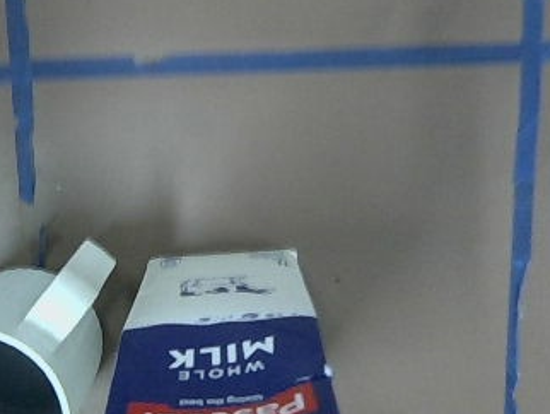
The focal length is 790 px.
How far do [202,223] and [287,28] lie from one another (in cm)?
10.3

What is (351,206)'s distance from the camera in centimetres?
39.4

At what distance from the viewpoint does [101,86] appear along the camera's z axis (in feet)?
1.232

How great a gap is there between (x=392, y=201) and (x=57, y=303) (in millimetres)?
171

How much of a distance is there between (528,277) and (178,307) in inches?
7.58

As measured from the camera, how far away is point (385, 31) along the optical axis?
0.378 m

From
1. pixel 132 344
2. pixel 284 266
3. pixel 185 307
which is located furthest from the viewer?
pixel 284 266

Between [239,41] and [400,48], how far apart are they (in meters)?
0.076

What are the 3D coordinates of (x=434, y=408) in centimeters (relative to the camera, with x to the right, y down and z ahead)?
(8.2, 10.4, 41.8)

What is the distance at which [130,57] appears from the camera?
1.226 feet

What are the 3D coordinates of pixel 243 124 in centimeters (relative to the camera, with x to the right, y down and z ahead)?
(-1.5, -4.0, 38.3)

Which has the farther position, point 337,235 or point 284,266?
point 337,235

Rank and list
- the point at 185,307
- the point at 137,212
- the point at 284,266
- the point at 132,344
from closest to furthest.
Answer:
the point at 132,344, the point at 185,307, the point at 284,266, the point at 137,212

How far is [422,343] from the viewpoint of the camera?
1.346 feet

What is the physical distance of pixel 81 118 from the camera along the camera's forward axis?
378 mm

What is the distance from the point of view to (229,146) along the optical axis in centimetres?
38.5

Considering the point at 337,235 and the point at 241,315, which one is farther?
the point at 337,235

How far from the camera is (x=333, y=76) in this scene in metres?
0.381

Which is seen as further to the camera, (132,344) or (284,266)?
(284,266)

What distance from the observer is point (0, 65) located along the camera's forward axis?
0.371 meters

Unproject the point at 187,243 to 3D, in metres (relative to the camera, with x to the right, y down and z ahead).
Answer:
(-0.044, 0.018, 0.394)

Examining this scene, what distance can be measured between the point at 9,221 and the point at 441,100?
0.718 ft

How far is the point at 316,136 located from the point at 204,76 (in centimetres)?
6.2
